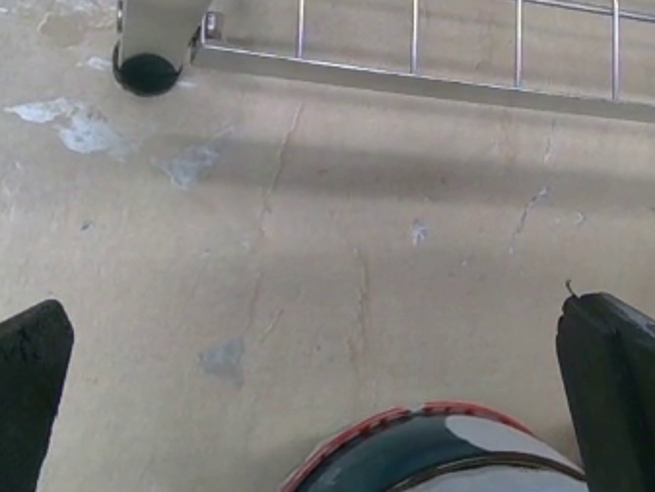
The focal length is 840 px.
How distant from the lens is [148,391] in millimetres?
292

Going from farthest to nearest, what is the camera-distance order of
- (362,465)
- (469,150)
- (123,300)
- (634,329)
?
(469,150) > (123,300) > (362,465) > (634,329)

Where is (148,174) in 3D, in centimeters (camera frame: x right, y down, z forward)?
(-6.1, -2.5, 28.9)

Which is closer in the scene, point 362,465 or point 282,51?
point 362,465

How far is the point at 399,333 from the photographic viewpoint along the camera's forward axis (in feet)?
1.032

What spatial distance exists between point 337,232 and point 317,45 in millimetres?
69

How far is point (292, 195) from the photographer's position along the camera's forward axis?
0.303 meters

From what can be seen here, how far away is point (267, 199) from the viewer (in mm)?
300

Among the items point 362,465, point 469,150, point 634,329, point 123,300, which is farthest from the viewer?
point 469,150

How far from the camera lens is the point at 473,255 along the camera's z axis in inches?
12.65

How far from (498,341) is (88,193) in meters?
0.161

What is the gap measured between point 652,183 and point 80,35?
23.2 cm

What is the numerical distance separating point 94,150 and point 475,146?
14.1 centimetres

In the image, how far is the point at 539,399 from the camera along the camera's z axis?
1.083 feet

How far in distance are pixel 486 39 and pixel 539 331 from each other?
0.383 feet

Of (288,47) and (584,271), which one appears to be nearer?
(288,47)

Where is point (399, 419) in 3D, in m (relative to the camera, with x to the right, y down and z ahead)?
(0.022, 0.051, 0.256)

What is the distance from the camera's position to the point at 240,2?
0.969 feet

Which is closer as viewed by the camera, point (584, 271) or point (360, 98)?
point (360, 98)

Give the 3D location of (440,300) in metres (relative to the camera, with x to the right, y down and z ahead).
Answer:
(0.043, 0.020, 0.318)

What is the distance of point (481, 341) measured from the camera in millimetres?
323

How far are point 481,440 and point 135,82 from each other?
0.526 ft

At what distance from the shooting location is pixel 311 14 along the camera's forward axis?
0.992 feet
